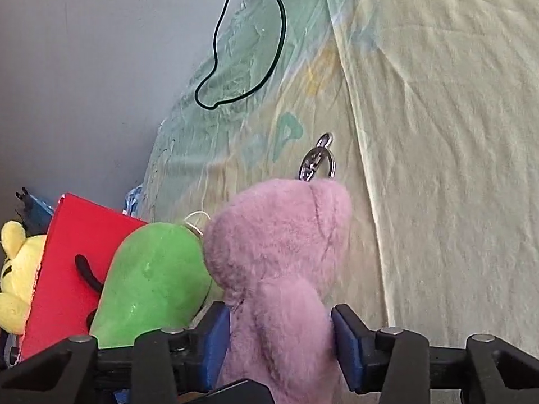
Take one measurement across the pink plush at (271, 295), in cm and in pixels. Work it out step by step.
Actual span: about 7.1 cm
Endpoints: (265, 384), (280, 179)
Span in the image = sqrt((280 - 265)^2 + (384 - 179)^2) = 206 px
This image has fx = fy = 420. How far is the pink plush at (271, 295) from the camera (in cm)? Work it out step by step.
Depth = focal length * actual span / span in the image = 420 * 7.1 / 206 = 14.5 cm
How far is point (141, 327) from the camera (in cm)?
25.5
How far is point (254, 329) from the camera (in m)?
0.130
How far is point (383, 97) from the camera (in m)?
0.202
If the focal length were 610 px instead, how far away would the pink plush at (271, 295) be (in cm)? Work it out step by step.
Depth = focal length * actual span / span in the image = 610 * 7.1 / 206 = 21.0 cm
